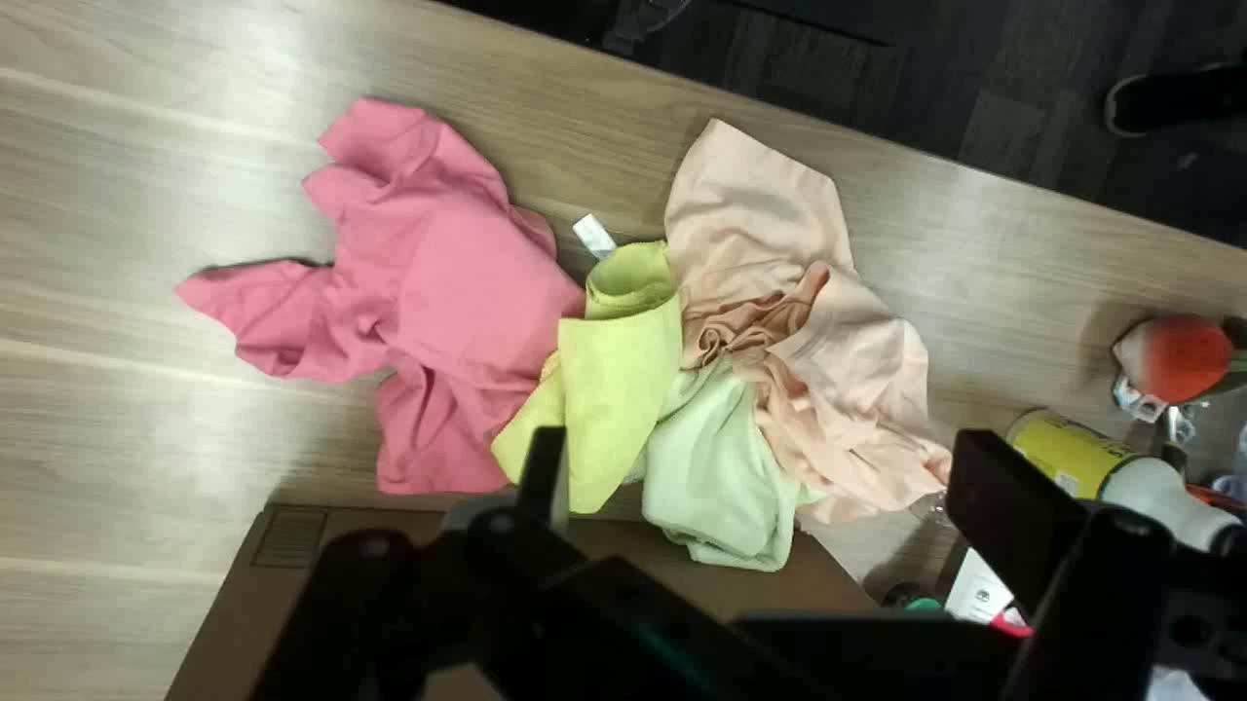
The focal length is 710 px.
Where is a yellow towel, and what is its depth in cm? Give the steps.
Position in the image: (608, 373)
Edges: (557, 344), (663, 403)
Span in pixels = √((663 − 557)² + (403 − 344)²) = 121 px
Real span ≈ 8.7 cm
Distance = focal length × real span ÷ span in pixels = 710 × 8.7 ÷ 121 = 51.0 cm
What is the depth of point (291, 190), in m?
0.486
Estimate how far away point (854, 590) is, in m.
0.577
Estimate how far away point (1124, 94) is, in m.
1.432
